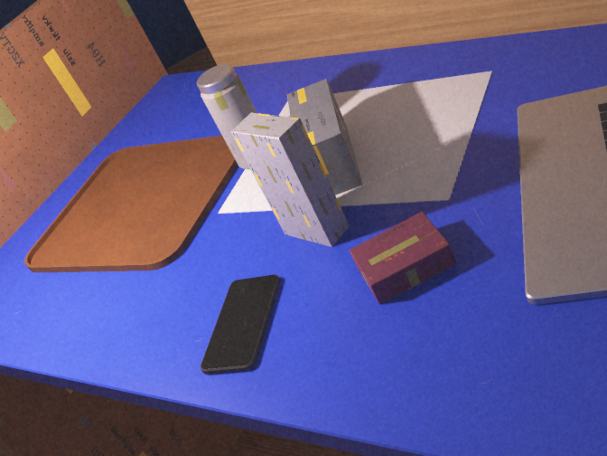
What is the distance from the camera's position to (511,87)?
1.035 metres

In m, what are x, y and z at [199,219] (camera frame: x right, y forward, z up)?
(-0.149, 1.070, 0.012)

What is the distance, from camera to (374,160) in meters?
1.026

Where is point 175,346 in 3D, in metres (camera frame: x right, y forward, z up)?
(-0.152, 0.894, -0.141)

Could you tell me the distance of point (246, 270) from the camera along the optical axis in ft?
3.126

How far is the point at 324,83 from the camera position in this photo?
1061 millimetres

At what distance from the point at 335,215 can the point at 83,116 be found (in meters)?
0.677

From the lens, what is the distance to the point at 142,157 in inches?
51.14

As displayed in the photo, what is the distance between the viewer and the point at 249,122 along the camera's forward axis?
879 millimetres

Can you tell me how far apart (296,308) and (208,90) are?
1.179 ft

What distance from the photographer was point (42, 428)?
4.378 feet

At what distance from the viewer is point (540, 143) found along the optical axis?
0.899m

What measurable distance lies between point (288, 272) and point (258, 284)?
0.129ft

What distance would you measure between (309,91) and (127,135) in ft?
1.567
